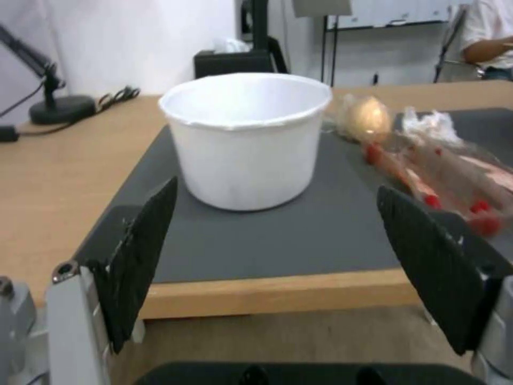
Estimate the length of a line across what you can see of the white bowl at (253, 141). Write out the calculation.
Actual span ≈ 17.6 cm
Edges: (174, 141), (318, 141)
Span in the image = 318 - 174 = 144 px
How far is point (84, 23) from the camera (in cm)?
76.9
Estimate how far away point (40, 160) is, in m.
0.477
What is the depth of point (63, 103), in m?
0.659
